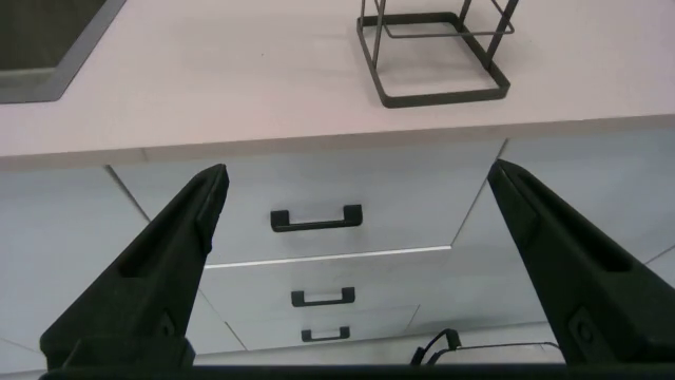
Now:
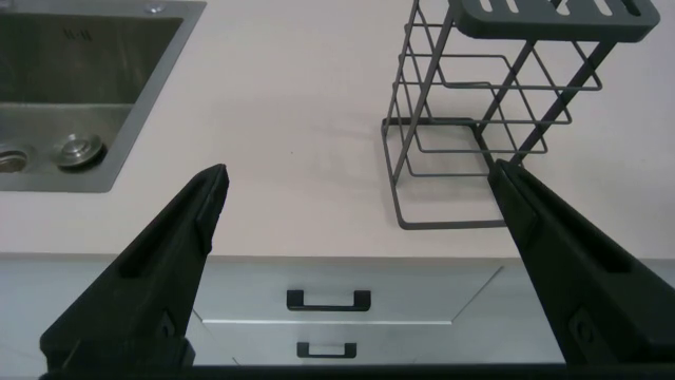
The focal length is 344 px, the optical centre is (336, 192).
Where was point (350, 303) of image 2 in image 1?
[340, 218]
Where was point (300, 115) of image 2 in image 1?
[269, 25]
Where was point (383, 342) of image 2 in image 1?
[382, 281]
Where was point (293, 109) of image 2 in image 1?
[262, 20]
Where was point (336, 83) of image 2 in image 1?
out of view
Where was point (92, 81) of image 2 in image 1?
[49, 42]
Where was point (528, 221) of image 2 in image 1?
on the gripper
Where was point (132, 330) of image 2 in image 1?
on the gripper
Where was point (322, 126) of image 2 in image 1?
[293, 31]
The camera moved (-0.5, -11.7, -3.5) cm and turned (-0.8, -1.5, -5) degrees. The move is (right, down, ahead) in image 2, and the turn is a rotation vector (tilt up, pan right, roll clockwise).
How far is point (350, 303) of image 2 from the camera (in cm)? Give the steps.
In image 1: (340, 218)
Lens distortion: small
Corrected for the turn = (340, 218) rotated by (0.8, 1.5, 5) degrees = (347, 214)
Disparity in y = 214 - 303 = -89 px
Pixels from centre = 214 - 192 = 22 px
Depth = (focal length * move down - pixels from centre * move ahead) / disparity = (344 * (-11.7) - 22 * (-3.5)) / (-89) = (-4024.8 - (-77)) / (-89) = -3947.8 / (-89) = 44.4 cm
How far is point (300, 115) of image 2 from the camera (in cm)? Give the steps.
In image 1: (269, 25)
Lens distortion: small
Corrected for the turn = (269, 25) rotated by (0.8, 1.5, 5) degrees = (293, 15)
Disparity in y = 15 - 115 = -100 px
Pixels from centre = 15 - 192 = -177 px
Depth = (focal length * move down - pixels from centre * move ahead) / disparity = (344 * (-11.7) - (-177) * (-3.5)) / (-100) = (-4024.8 - 619.5) / (-100) = -4644.3 / (-100) = 46.4 cm
